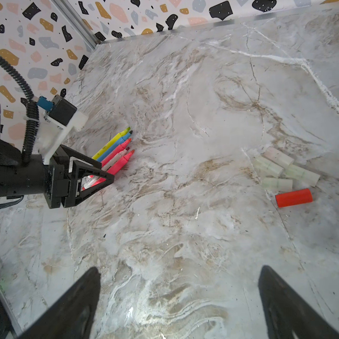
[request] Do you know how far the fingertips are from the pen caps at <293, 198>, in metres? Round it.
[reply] Right now, the pen caps at <293, 198> is 0.20 metres from the gripper tips.
